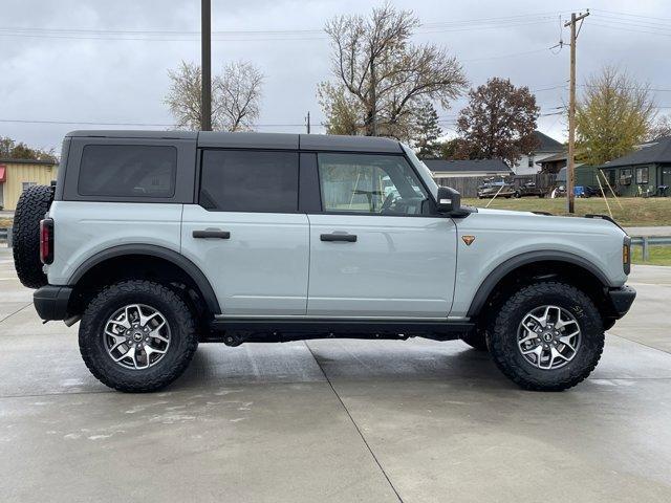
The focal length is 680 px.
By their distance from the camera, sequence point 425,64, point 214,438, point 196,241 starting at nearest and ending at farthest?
point 214,438 < point 196,241 < point 425,64

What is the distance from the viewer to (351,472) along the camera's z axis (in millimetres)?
3756

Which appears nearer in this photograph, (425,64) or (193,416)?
(193,416)

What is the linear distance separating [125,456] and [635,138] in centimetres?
5687

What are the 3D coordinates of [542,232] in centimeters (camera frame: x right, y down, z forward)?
(163, -15, 536)

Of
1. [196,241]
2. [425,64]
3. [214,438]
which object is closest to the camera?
[214,438]

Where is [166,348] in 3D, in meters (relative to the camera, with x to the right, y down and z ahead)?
(-1.31, 0.75, 5.27)

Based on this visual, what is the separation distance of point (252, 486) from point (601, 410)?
2.77 meters

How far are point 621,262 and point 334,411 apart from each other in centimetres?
257

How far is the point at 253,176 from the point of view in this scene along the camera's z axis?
5344mm

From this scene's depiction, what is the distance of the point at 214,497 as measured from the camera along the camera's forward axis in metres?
3.44

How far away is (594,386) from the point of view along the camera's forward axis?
569cm

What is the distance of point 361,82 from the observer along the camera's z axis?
50781 mm

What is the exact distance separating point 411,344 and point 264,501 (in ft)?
14.2

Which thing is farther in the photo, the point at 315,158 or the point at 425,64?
the point at 425,64

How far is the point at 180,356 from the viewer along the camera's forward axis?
17.1 ft

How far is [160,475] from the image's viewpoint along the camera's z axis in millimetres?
3715

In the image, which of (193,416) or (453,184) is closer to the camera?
(193,416)

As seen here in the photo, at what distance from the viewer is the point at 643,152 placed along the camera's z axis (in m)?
49.7

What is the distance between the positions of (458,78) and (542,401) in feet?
157

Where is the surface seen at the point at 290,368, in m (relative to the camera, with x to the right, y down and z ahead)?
(-0.41, 1.08, 6.29)

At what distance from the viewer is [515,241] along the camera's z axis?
5.33m

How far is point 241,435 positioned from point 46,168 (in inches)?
2095
